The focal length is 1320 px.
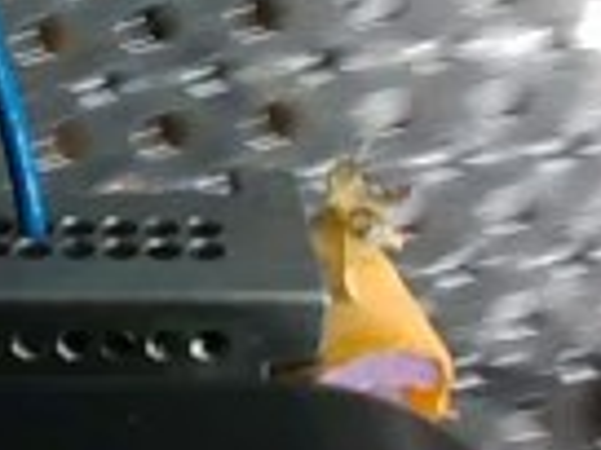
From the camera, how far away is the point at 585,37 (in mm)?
244

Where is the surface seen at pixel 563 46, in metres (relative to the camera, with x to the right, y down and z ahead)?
(0.046, -0.032, 0.245)

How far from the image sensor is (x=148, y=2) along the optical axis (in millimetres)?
235

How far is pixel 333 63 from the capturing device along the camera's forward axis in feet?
0.792

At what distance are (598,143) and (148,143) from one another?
0.080 metres

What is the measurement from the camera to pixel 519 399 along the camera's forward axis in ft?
0.850

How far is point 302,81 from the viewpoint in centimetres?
24.1

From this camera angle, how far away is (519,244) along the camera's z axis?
0.828ft

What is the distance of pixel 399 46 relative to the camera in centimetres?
24.2

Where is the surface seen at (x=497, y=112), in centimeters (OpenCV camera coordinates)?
(3.5, -2.0, 24.6)

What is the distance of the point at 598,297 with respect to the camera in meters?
0.256

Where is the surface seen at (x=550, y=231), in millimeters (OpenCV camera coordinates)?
(44, 1, 252)

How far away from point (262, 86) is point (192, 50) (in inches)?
0.56

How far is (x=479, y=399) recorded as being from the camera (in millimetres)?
258
